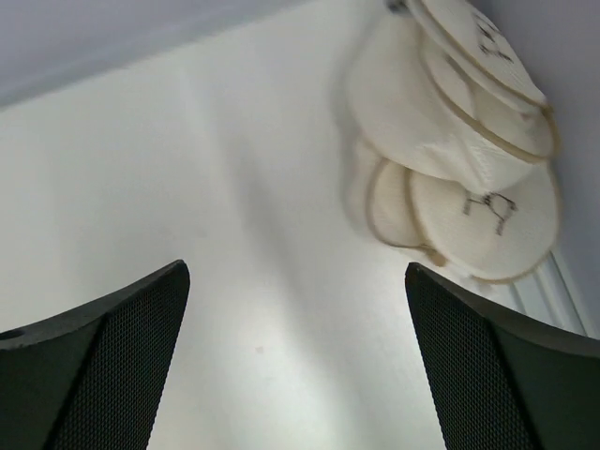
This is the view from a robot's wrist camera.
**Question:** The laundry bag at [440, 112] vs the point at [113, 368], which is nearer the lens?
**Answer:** the point at [113, 368]

